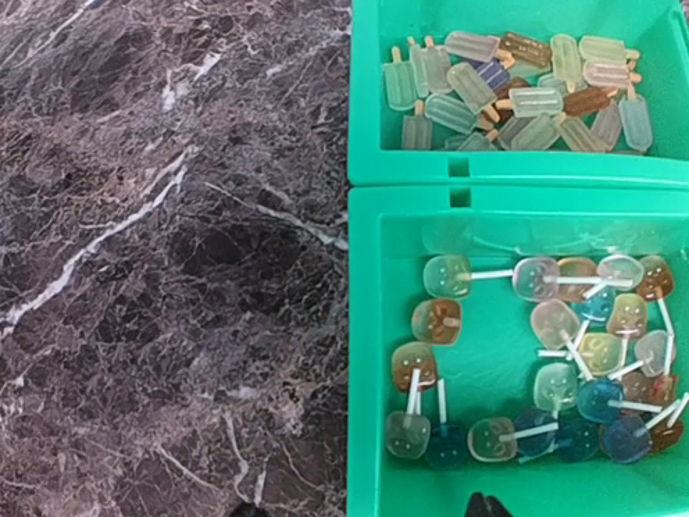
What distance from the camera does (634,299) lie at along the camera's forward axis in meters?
0.195

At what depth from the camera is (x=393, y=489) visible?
0.171 m

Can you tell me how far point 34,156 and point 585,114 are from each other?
32.6 centimetres

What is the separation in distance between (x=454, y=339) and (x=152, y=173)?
180mm

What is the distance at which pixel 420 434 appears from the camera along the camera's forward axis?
7.73 inches

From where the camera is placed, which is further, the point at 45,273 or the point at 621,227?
the point at 45,273

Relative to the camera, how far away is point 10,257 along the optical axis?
251mm

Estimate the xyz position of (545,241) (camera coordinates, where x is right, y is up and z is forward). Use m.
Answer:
(0.079, 0.007, 0.178)

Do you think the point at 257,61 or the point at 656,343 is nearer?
the point at 656,343

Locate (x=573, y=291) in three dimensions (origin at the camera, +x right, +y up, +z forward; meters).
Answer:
(0.104, -0.015, 0.200)

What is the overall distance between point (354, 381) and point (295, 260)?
0.099 meters

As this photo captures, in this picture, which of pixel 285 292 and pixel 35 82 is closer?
pixel 285 292

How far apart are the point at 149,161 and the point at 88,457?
0.170 metres

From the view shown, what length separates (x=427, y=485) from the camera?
17.6cm

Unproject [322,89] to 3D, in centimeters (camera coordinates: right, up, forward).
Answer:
(-1.2, 8.9, 24.1)

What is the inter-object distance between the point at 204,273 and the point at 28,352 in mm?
129

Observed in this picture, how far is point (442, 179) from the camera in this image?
5.76 inches

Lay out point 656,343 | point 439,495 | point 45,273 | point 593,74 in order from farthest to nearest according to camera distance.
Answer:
point 45,273, point 593,74, point 656,343, point 439,495

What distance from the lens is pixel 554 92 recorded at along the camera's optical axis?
0.215 meters

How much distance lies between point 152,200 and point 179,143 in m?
0.034

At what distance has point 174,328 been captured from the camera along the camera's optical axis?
231 mm

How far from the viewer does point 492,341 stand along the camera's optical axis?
20.8cm

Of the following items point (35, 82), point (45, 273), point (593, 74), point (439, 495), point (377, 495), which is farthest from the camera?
point (35, 82)
